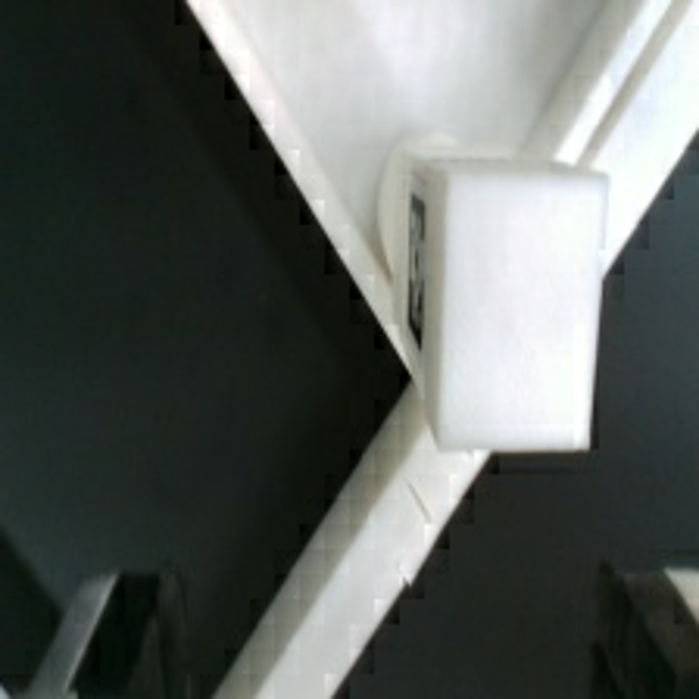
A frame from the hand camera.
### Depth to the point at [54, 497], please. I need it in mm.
Approximately 198 millimeters.

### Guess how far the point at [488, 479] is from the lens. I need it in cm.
I'd estimate 20.9 centimeters.

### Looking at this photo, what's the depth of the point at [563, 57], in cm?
I'd say 17.8 centimeters.

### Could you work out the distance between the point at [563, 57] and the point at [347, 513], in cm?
Approximately 12.3 centimeters.

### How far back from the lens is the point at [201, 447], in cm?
That's 19.8 centimeters.

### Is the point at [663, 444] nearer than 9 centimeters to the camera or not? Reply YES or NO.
NO

